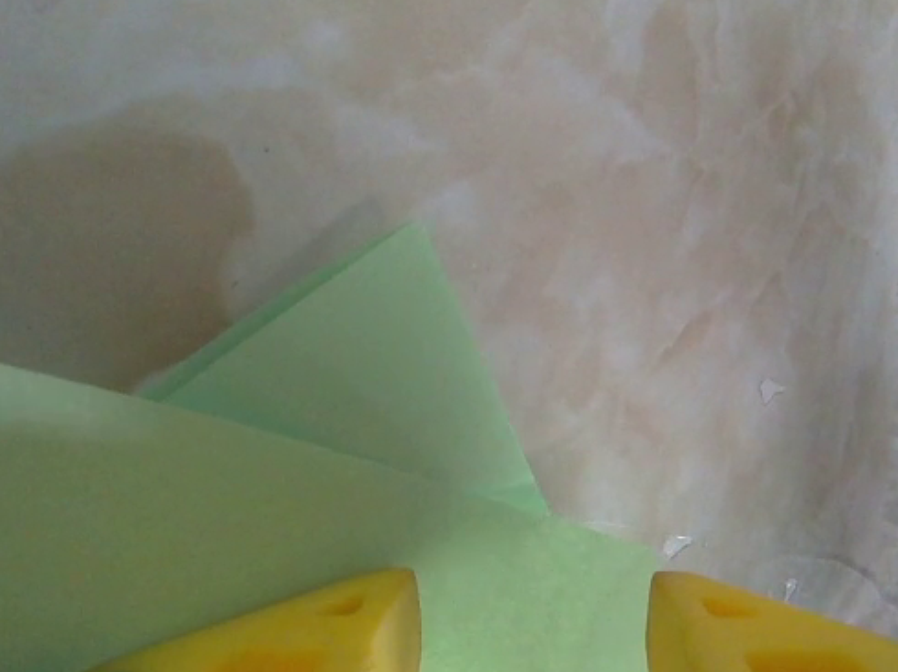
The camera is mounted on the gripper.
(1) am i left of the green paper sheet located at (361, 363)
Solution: No.
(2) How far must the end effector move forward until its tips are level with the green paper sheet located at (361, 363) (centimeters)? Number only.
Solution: 1
